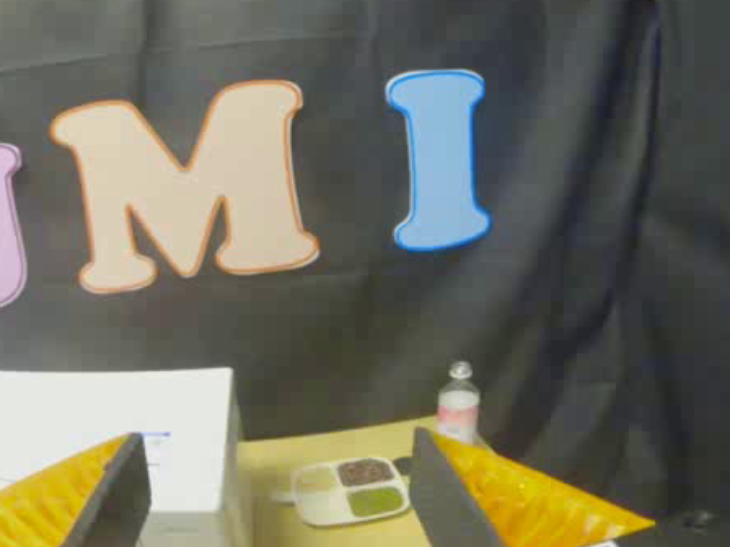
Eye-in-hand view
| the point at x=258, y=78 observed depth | 68.8 centimetres |
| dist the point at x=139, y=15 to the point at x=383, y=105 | 39.9 centimetres |
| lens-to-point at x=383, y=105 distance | 73.8 centimetres |
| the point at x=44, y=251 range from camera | 69.3 centimetres |
